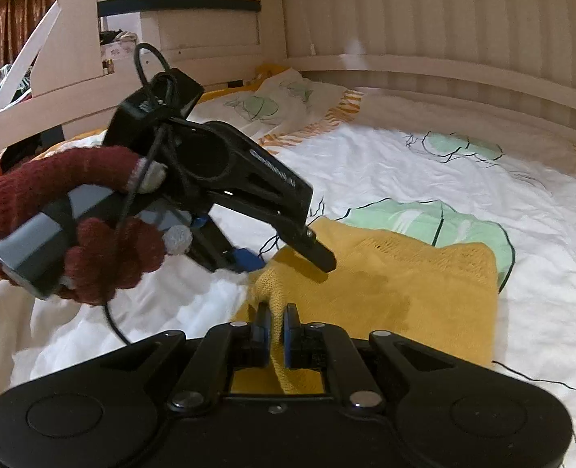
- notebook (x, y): can't see any notebook
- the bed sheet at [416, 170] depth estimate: 511 mm
